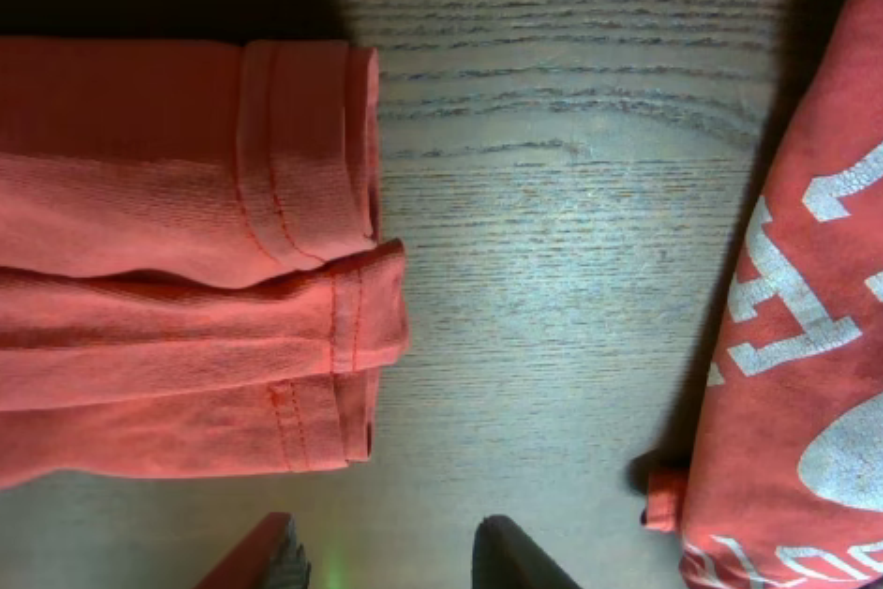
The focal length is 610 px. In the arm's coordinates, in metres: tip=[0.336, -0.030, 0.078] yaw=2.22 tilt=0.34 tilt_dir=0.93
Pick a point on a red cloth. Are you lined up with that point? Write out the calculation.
Red cloth: pixel (96, 278)
Where the gripper would land: (360, 298)
Offset right in the picture ≈ -0.057 m
Offset up in the picture ≈ 0.006 m
Picture right, in the arm's axes = (cos(yaw), sin(yaw)) = (cos(2.22), sin(2.22)) = (-0.605, 0.797)
Picture up, in the arm's axes = (-sin(yaw), cos(yaw)) = (-0.797, -0.605)
Move = offset right × picture right + offset up × picture up = -0.057 × (-0.605, 0.797) + 0.006 × (-0.797, -0.605) = (0.030, -0.049) m
Goal = tip + move = (0.336, -0.030) + (0.030, -0.049) = (0.366, -0.079) m
Length of the move = √(0.030² + (-0.049)²) = 0.057 m
Lined up (within 0.02 m)? 0.057 ≥ 0.02, so no
